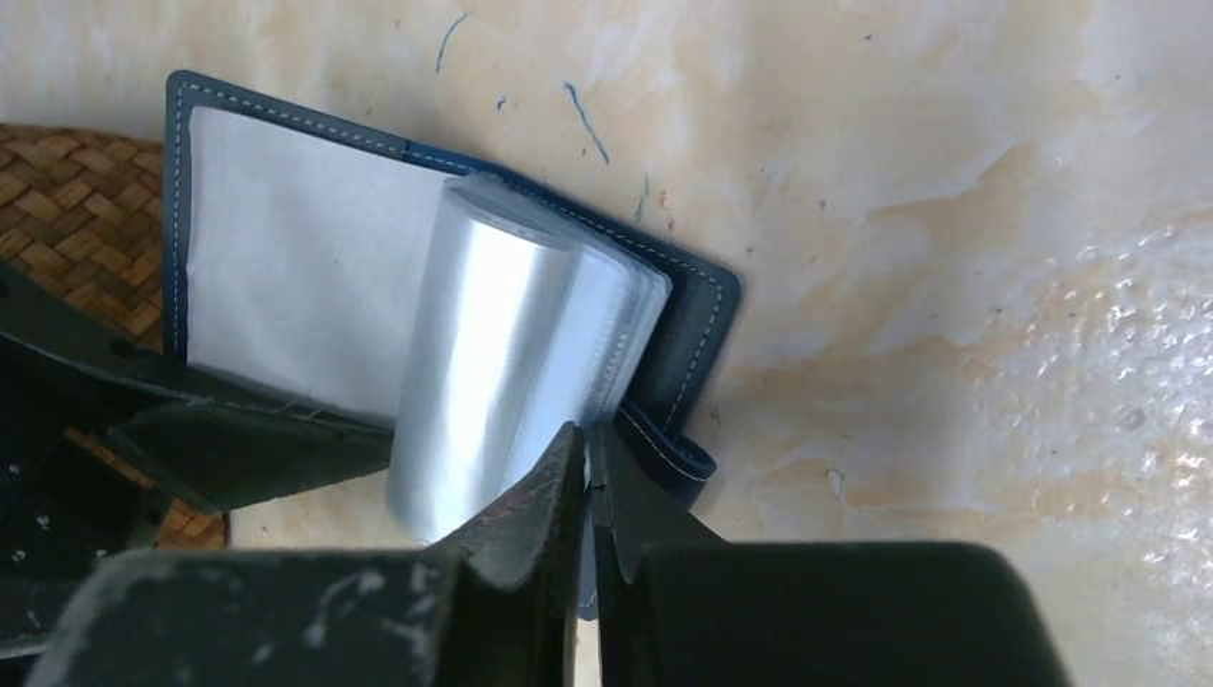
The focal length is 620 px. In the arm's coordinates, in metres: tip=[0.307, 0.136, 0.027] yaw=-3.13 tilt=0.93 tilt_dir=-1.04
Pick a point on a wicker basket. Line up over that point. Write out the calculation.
Wicker basket: pixel (77, 175)
Where the gripper would land: (621, 422)
Offset right in the picture ≈ -0.192 m
Offset up in the picture ≈ 0.072 m
Picture right, in the arm's axes = (cos(yaw), sin(yaw)) = (cos(-3.13), sin(-3.13)) = (-1.000, -0.012)
Picture up, in the arm's axes = (-sin(yaw), cos(yaw)) = (0.012, -1.000)
Move = offset right × picture right + offset up × picture up = -0.192 × (-1.000, -0.012) + 0.072 × (0.012, -1.000) = (0.193, -0.070) m
New position = tip + move = (0.307, 0.136) + (0.193, -0.070) = (0.500, 0.066) m
Length of the move = √(0.193² + (-0.070)²) = 0.205 m
Already lined up (within 0.02 m)? 0.205 ≥ 0.02, so no
